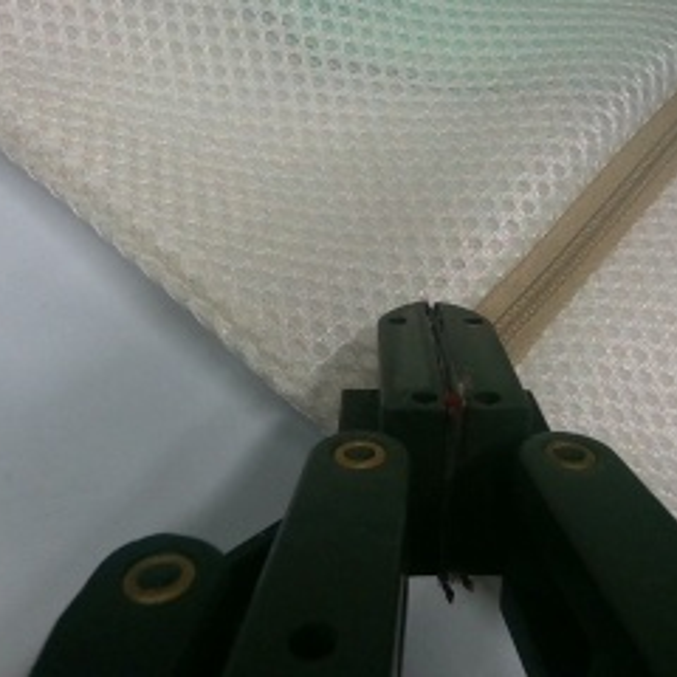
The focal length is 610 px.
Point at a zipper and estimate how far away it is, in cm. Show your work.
Pixel: (636, 170)
Endpoints: (629, 135), (673, 175)
Span in the image = √((673 − 629)² + (175 − 135)²) = 59 px
Physical span ≈ 1.2 cm
Depth = focal length × physical span / span in the image = 610 × 1.2 / 59 = 12.4 cm
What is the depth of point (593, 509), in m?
0.06
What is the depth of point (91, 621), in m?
0.05
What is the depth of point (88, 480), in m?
0.11
